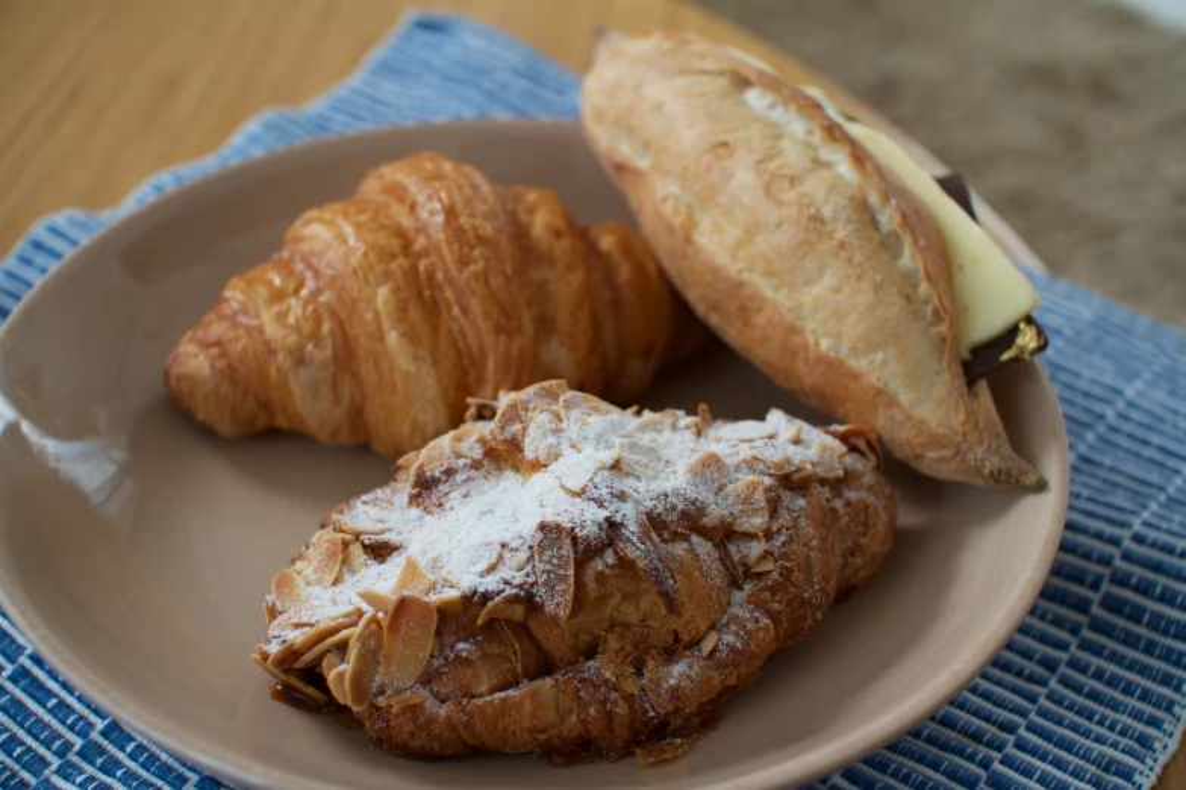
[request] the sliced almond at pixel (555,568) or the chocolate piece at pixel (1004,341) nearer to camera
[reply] The sliced almond.
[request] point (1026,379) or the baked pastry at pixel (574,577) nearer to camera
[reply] The baked pastry at pixel (574,577).
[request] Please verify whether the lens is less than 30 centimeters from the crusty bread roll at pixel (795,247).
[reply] No.
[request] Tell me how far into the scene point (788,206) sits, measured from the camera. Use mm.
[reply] 443 millimeters.
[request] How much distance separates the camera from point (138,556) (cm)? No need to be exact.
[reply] 43 centimeters.
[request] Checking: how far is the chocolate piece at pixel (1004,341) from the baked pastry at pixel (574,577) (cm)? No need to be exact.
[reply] 13 centimeters.
